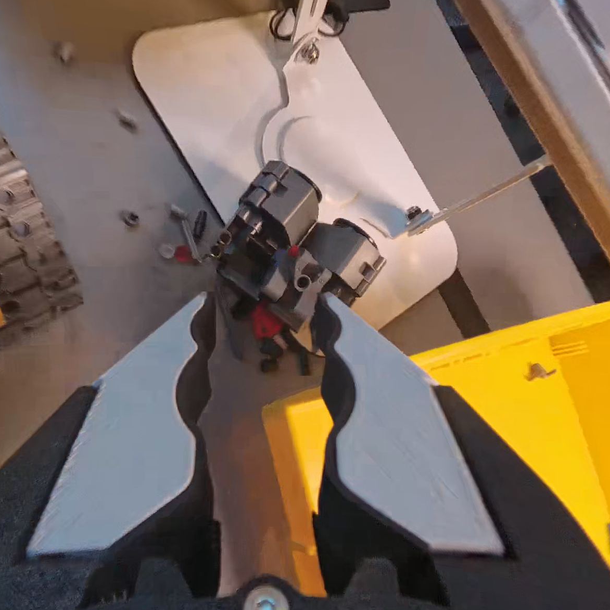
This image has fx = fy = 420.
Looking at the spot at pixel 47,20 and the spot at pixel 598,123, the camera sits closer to the spot at pixel 598,123.
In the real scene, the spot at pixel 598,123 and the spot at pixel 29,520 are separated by 6.4in, point to point.
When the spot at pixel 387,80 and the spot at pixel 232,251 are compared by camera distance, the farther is the spot at pixel 387,80.
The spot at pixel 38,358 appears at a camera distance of 7.1in.
